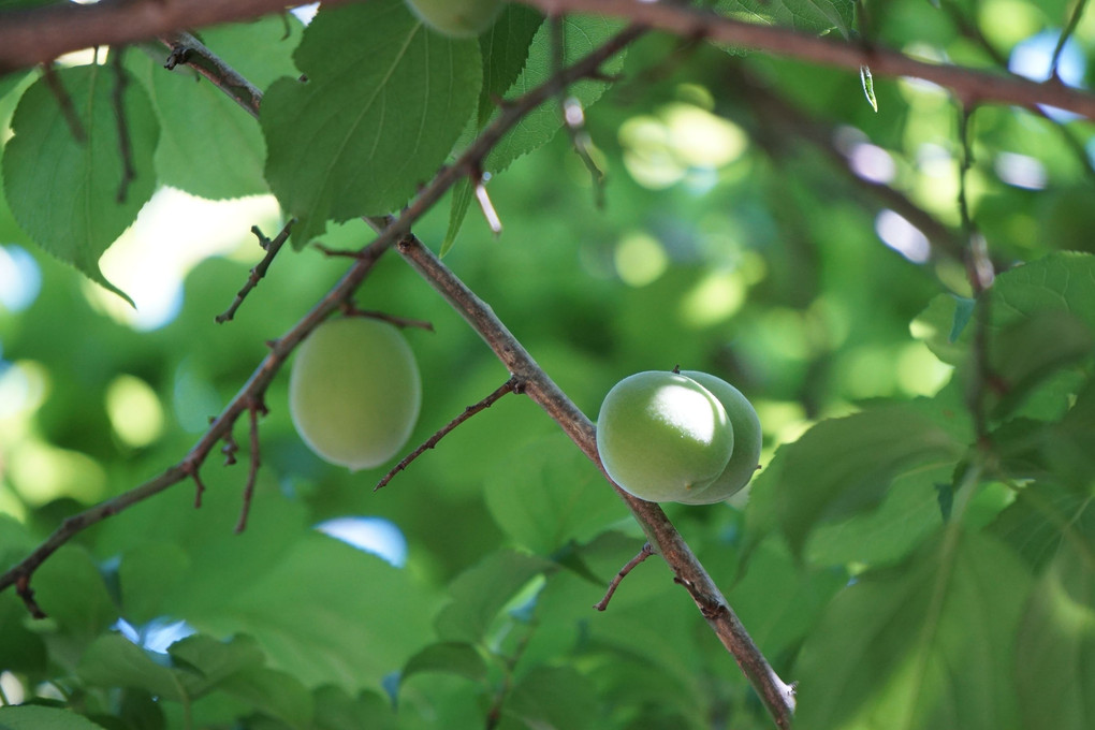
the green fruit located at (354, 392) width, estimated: 3.4 cm
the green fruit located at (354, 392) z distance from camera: 37.8 cm
